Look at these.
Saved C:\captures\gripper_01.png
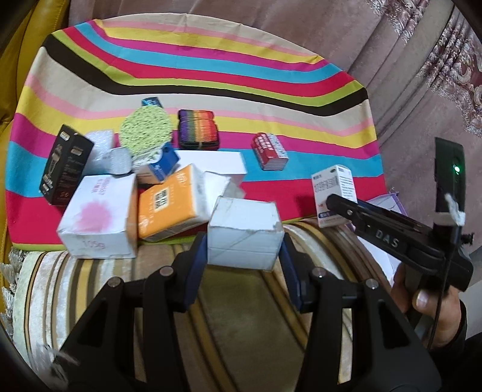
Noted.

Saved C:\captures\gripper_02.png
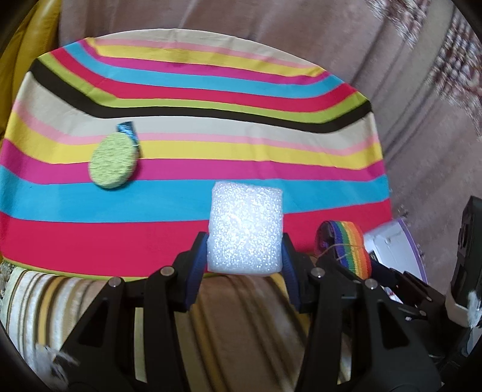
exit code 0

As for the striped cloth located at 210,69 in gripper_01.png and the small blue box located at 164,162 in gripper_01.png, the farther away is the striped cloth.
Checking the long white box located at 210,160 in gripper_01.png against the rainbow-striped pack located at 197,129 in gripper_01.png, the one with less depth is the long white box.
